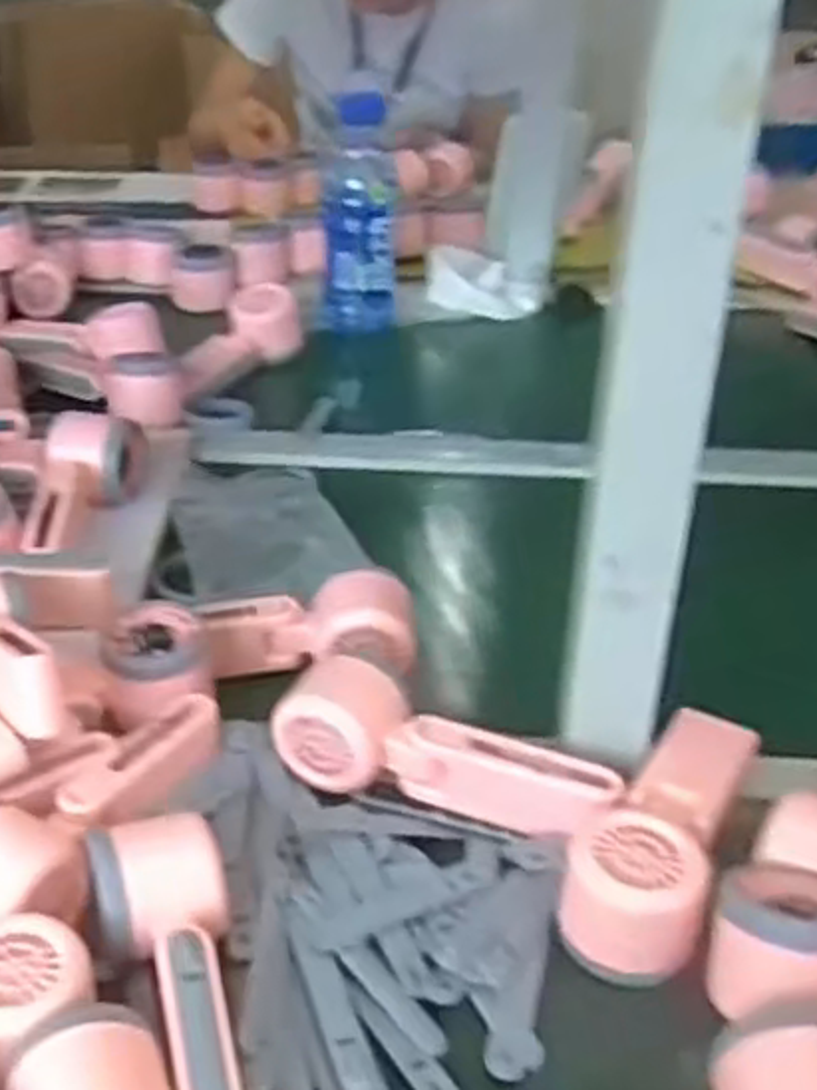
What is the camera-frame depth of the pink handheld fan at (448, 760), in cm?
62.7
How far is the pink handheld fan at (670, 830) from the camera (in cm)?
57.9
